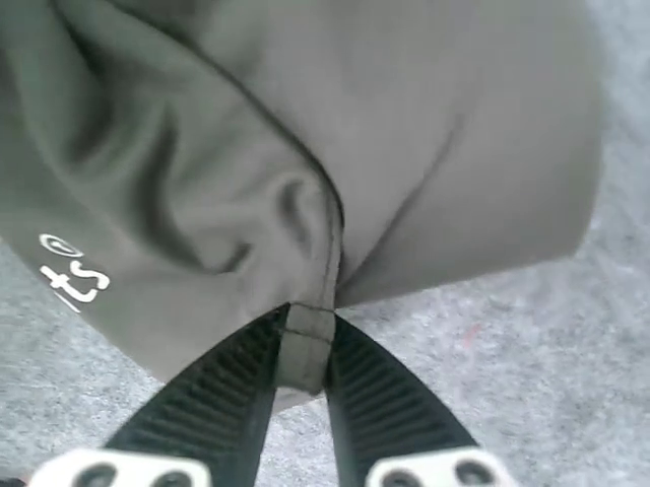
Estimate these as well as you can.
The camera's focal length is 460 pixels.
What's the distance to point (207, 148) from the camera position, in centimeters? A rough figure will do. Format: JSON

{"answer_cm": 13}

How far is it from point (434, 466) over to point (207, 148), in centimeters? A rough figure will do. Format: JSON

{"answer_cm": 10}

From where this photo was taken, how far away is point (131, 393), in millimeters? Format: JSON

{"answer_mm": 198}

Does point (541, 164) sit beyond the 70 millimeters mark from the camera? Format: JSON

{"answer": true}

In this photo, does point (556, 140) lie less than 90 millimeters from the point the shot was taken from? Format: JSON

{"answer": false}

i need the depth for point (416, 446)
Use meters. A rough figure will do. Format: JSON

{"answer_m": 0.08}

